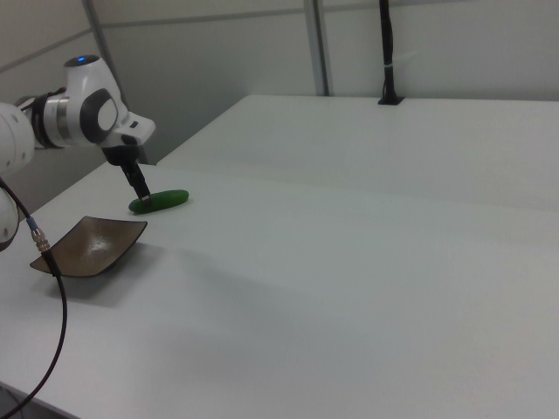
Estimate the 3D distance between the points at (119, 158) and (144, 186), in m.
0.079
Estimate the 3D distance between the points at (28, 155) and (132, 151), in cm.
35.5
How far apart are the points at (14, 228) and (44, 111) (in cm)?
38.3
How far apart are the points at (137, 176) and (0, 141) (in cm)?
42.1
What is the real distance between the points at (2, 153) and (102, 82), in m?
0.335
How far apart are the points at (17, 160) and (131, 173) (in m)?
0.383
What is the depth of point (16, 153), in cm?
75.4
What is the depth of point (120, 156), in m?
1.123
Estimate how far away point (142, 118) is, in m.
1.108
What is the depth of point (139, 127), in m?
1.087
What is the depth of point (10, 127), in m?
0.741
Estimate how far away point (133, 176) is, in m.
1.130
